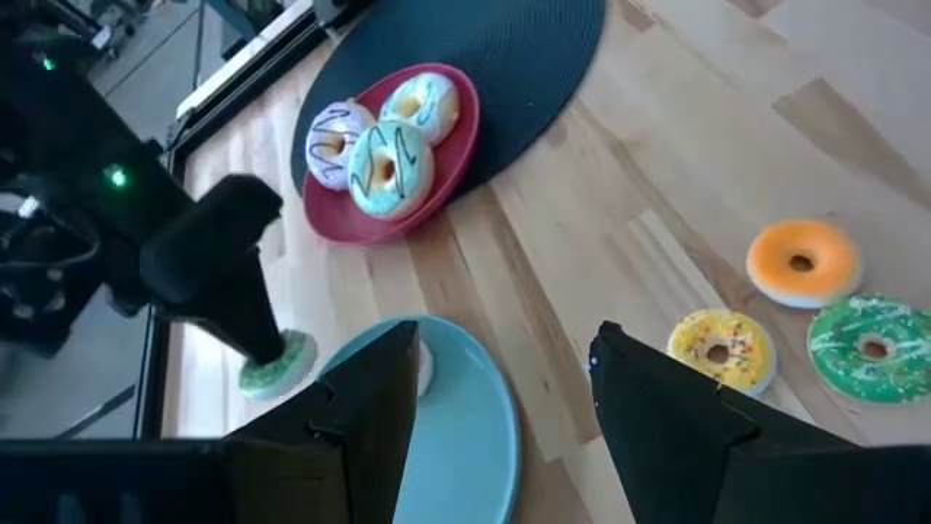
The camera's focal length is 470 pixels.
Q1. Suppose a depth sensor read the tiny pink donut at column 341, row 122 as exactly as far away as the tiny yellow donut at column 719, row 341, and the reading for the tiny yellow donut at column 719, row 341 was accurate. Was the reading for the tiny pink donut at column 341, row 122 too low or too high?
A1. too low

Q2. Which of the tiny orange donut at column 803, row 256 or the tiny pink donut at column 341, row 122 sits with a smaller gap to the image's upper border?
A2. the tiny pink donut

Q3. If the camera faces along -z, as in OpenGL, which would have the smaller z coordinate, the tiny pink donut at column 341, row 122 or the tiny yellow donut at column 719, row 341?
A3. the tiny pink donut

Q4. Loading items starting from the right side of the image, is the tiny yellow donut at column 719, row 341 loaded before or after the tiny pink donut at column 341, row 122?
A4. before

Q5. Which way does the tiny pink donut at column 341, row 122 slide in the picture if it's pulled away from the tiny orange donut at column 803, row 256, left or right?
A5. left

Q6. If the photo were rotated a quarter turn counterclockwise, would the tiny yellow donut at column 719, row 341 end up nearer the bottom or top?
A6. top

